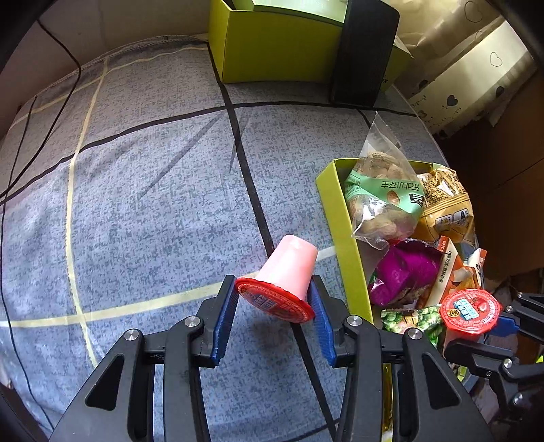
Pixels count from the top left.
Of point [349, 335] and point [159, 227], the camera is farther from point [159, 227].
Point [420, 277] is at a depth of 119mm.
The segment joining point [195, 276] and point [159, 227] has a length of 45mm.
The difference in camera distance, point [302, 64] minus point [117, 256], is 63mm.
Point [195, 276] appears at a camera distance of 136mm.
Measured point to point, point [349, 335] and point [302, 64] are 263mm apart.
The camera sees point [387, 376] at a depth of 105mm.
